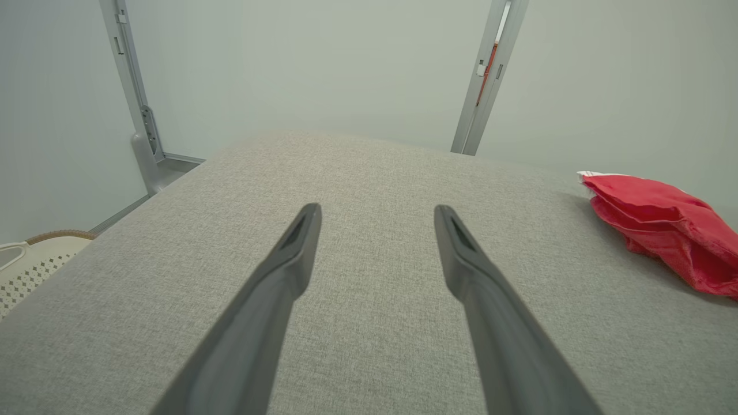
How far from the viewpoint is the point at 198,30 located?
2.479 feet

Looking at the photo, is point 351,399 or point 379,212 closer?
point 351,399

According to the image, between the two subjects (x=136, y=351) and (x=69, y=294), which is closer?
(x=136, y=351)

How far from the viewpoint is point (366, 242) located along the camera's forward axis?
10.66 inches

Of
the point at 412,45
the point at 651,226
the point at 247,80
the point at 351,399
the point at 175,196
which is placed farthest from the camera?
the point at 247,80

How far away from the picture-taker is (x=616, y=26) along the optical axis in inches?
23.75

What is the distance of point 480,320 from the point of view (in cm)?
6.7

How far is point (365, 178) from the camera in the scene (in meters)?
0.372

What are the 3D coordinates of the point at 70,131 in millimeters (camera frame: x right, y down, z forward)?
(-602, -133, 535)

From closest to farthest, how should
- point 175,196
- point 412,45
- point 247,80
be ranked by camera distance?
1. point 175,196
2. point 412,45
3. point 247,80

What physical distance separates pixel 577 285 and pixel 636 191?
150 mm

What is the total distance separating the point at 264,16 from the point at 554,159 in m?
0.874

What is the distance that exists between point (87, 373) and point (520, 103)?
2.877 ft

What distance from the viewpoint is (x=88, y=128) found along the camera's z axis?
0.571 meters

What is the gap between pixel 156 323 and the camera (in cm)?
19.4

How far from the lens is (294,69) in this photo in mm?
774

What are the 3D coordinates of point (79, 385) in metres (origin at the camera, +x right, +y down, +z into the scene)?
(-0.181, 0.118, 0.162)

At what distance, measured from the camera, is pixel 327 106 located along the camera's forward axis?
814mm

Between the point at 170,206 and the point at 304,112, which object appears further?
the point at 304,112

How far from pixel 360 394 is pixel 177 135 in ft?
3.485

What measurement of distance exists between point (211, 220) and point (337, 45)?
2.018 ft

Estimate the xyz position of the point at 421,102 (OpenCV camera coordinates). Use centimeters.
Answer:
(14.3, -26.1, 76.4)

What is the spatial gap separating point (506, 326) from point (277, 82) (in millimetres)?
873
